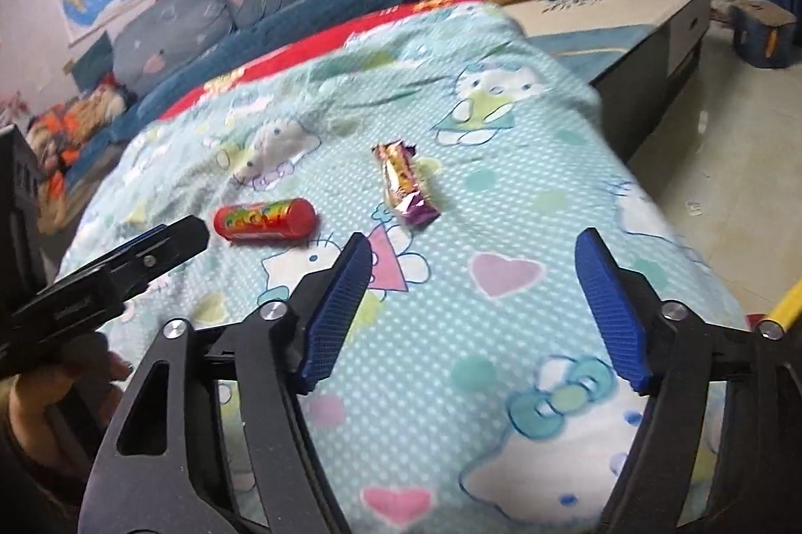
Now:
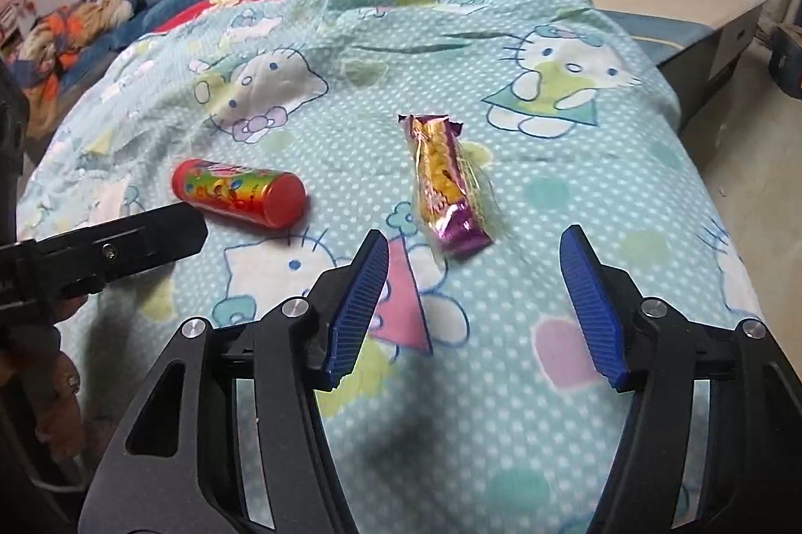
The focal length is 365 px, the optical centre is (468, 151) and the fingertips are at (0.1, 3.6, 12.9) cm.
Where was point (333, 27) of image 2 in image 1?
[317, 95]
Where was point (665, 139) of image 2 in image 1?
[571, 126]
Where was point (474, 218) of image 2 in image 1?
[424, 199]
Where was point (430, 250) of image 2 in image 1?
[401, 227]
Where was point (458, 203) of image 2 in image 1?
[413, 191]
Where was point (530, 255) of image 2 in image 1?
[469, 220]
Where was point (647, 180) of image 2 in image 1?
[551, 156]
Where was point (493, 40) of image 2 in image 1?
[436, 83]
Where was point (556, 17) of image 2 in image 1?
[486, 54]
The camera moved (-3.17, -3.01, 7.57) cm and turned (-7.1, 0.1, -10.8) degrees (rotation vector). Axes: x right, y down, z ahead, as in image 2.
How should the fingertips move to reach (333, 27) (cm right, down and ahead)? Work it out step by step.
Match in image 1: (317, 95)
Lens distortion: too large to triangulate
Depth by eye ≈ 25.1 cm
Right of the camera ≈ -10.2 cm
Down from the camera ≈ -9.4 cm
From the fingertips = (right, down, depth) - fingertips = (-10.2, -9.4, 25.1) - (0.1, 3.6, 12.9) = (-10.3, -13.0, 12.2) cm
Between the fingers? no
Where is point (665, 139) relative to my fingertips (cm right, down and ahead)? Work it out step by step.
Match in image 1: (571, 126)
Lens distortion: too large to triangulate
Depth by eye ≈ 19.3 cm
Right of the camera ≈ 11.7 cm
Down from the camera ≈ -0.7 cm
From the fingertips = (right, down, depth) - fingertips = (11.7, -0.7, 19.3) - (0.1, 3.6, 12.9) = (11.6, -4.3, 6.4) cm
Between the fingers? no
